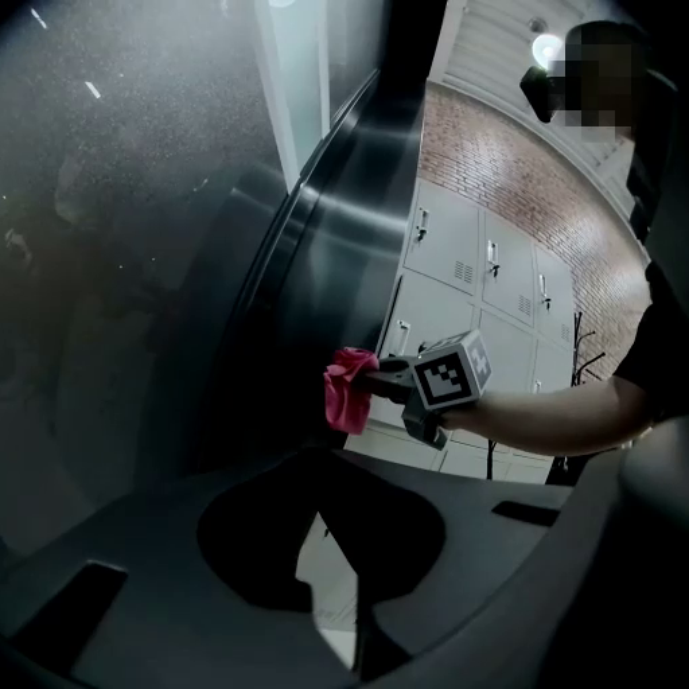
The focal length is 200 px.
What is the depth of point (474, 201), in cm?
110.0
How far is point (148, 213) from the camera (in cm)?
11.1
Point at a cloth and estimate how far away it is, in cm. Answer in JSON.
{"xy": [349, 389], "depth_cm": 30.7}
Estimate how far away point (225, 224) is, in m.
0.199
